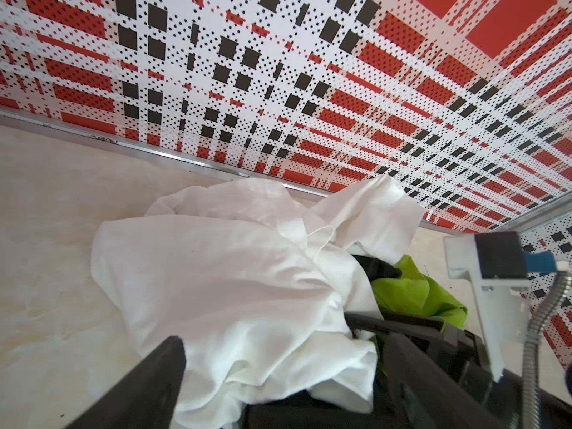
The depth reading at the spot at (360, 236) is two hundred fifty millimetres.
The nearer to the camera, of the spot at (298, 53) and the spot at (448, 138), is the spot at (298, 53).
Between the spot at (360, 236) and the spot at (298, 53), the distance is two hundred thirty-seven millimetres.
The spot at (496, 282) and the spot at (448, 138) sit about three hundred ninety-one millimetres from each other.
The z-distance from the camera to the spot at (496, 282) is one hundred sixty millimetres.
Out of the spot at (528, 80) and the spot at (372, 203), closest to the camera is the spot at (372, 203).
